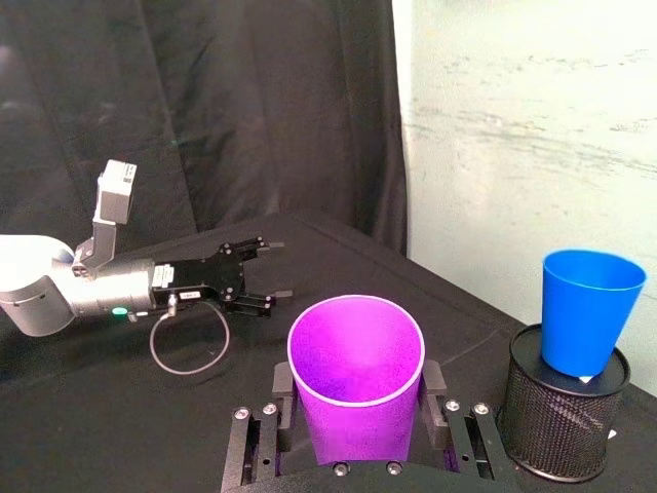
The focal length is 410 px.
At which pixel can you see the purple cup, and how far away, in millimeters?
(356, 384), 181 millimeters

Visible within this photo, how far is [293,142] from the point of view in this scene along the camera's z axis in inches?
35.42

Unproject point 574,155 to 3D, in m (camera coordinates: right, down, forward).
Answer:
(0.404, -0.150, 0.657)

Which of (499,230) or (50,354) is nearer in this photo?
(50,354)

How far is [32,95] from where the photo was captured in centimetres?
65.5

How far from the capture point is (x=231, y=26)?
764mm

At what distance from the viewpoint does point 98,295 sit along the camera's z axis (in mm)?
412

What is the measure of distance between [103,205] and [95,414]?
9.45 inches

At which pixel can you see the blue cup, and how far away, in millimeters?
(588, 310), 269 millimeters

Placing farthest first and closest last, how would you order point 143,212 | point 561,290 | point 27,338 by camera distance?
1. point 143,212
2. point 27,338
3. point 561,290

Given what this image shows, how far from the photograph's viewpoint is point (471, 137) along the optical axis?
2.760ft

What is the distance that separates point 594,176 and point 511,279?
0.921ft

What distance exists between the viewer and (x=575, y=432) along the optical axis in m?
0.300

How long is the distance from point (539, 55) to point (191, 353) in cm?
70.8

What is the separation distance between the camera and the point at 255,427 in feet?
0.456

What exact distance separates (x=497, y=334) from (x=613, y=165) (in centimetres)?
34.2

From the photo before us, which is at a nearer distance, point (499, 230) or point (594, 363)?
point (594, 363)

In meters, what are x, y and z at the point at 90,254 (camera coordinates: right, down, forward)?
(-0.227, 0.007, 0.386)

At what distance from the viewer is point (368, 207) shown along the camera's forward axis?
105.6cm

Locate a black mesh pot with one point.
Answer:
[558,420]
